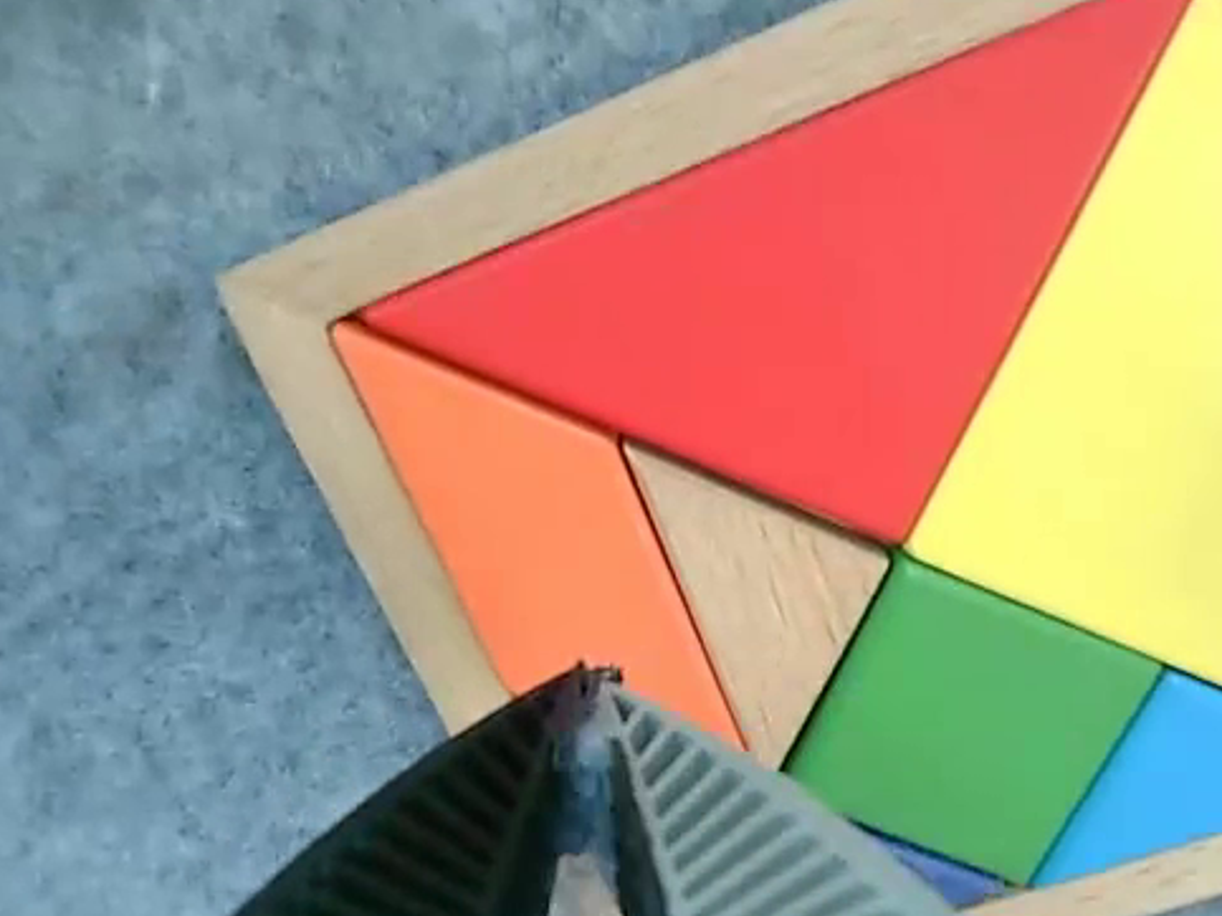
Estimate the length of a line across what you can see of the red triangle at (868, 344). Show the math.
Actual span ≈ 4.3 cm
Opposite edges: (779, 134), (929, 488)
Apparent span = √((929 − 779)² + (488 − 134)²) = 384 px
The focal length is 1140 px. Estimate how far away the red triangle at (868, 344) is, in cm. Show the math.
Depth = focal length × actual span / apparent span = 1140 × 4.3 / 384 = 12.8 cm
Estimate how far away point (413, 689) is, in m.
0.156
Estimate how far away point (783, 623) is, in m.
0.140
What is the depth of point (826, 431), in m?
0.132
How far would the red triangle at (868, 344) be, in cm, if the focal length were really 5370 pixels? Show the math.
Depth = focal length × actual span / apparent span = 5370 × 4.3 / 384 = 60.1 cm
